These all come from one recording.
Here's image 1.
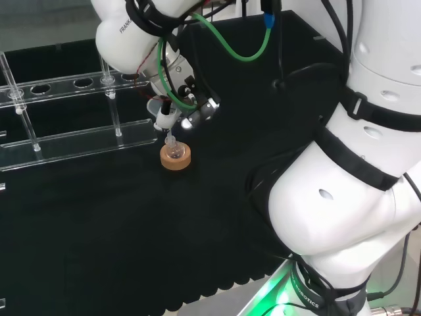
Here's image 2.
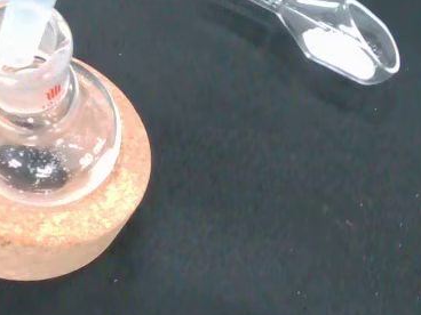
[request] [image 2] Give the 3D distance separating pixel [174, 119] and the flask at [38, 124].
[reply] About 9.6 cm
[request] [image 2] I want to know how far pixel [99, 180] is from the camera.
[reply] About 23.0 cm
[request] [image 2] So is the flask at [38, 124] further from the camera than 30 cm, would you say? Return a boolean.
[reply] False
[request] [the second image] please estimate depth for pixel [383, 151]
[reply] About 34.9 cm
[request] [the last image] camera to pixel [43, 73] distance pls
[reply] About 19.2 cm
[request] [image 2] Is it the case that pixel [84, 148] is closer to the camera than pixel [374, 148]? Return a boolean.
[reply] True
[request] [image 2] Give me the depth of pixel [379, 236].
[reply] About 31.8 cm
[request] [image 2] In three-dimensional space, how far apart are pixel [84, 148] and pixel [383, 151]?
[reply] About 17.8 cm
